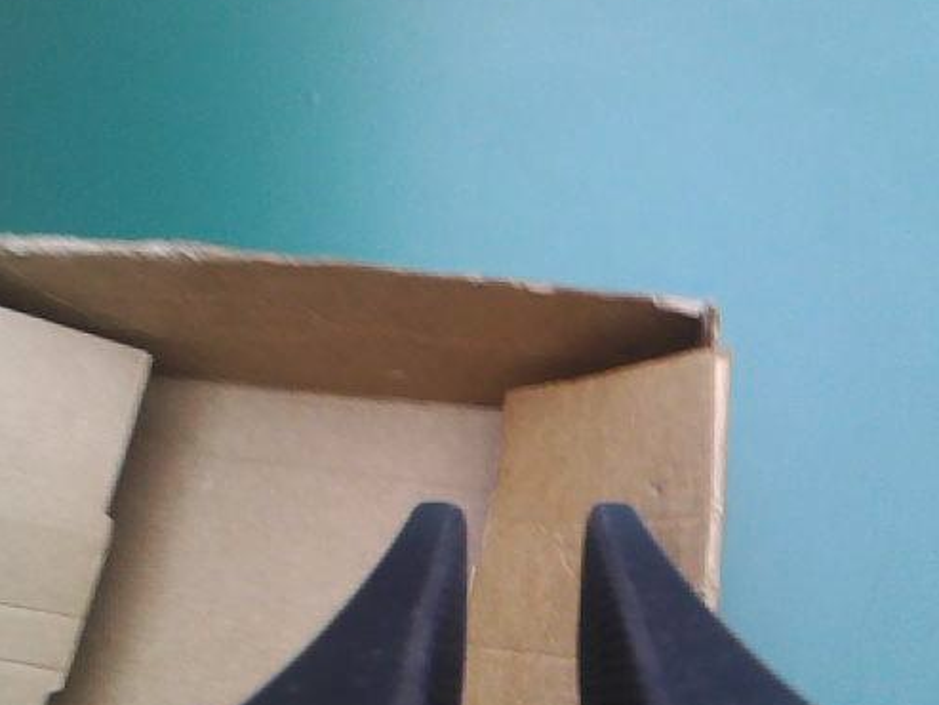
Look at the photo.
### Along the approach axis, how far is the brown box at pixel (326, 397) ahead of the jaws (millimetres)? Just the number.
252

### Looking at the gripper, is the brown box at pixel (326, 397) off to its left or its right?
left

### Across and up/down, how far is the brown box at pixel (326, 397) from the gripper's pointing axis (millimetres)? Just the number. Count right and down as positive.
-79, 94

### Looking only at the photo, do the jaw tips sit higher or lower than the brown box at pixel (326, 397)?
lower

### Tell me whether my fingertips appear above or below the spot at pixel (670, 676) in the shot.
above

